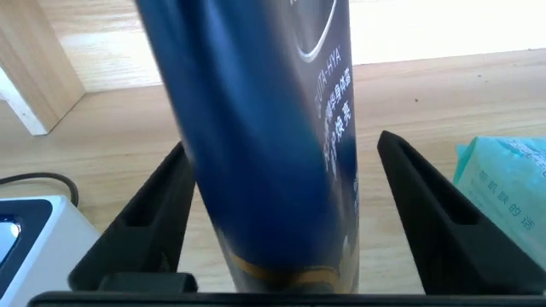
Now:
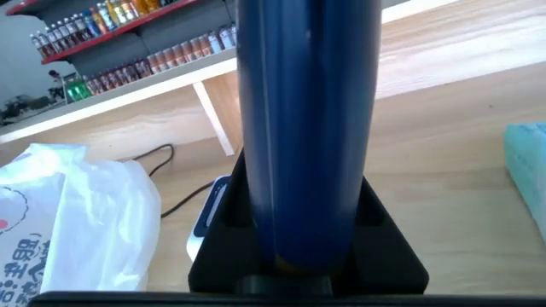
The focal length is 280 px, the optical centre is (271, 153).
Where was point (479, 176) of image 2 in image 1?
hidden
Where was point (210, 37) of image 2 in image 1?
out of view
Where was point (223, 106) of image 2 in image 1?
[19, 43]
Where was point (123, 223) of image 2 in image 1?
out of view
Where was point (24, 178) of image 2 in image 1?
out of view
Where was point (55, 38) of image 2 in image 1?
out of view
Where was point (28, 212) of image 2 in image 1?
out of view
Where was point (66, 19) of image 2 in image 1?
out of view
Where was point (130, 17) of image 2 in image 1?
out of view
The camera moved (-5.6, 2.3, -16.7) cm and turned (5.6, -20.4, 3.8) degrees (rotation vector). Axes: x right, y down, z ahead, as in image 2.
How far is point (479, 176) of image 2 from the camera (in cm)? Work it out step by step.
Match in image 1: hidden, so can't triangulate
Estimated depth ≈ 31.6 cm
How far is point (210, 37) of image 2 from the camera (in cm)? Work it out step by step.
Match in image 1: out of view, so can't triangulate
Estimated depth ≈ 186.6 cm
